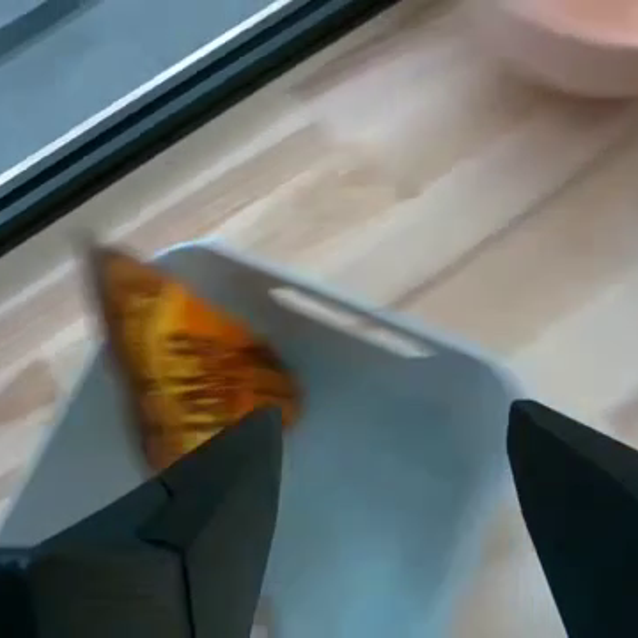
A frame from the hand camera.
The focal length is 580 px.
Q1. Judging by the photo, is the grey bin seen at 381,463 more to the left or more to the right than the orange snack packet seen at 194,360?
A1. right

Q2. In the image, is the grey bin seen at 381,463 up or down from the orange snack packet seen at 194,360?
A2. down

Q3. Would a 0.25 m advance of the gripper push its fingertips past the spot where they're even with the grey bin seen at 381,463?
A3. yes

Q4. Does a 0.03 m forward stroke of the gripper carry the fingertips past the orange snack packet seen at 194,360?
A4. no

